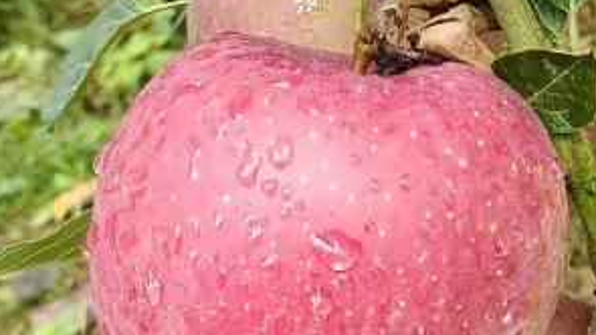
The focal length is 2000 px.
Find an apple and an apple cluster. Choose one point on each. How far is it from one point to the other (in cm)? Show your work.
Apple: at (322, 253), depth ≈ 36.5 cm
Apple cluster: at (423, 166), depth ≈ 37.2 cm
Difference in the image plane ≈ 2.4 cm
Depth difference = 37.2 - 36.5 = 0.7 cm
Distance = sqrt(difference in the image plane^2 + depth difference^2) = sqrt(2.4^2 + 0.7^2) = 2.5 cm
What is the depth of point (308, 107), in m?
0.374
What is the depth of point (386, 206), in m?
0.367
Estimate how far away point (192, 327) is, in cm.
37.0
